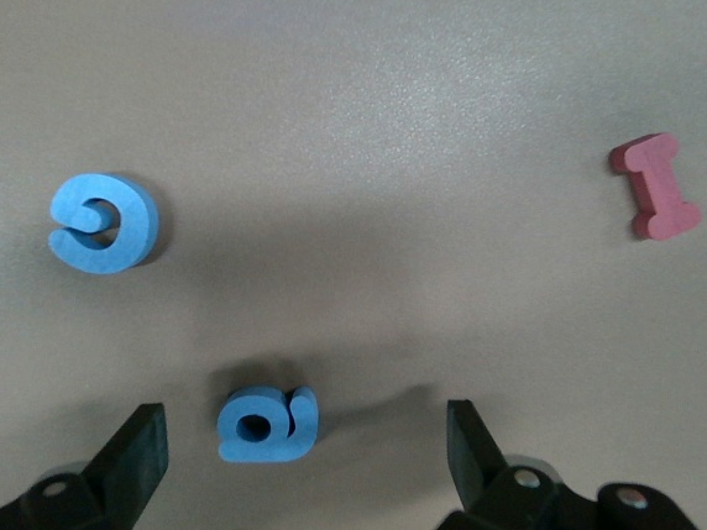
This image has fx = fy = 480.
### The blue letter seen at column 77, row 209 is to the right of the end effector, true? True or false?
False

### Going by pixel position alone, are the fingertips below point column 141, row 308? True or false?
True

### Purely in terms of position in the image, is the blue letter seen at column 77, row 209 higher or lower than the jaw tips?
Higher

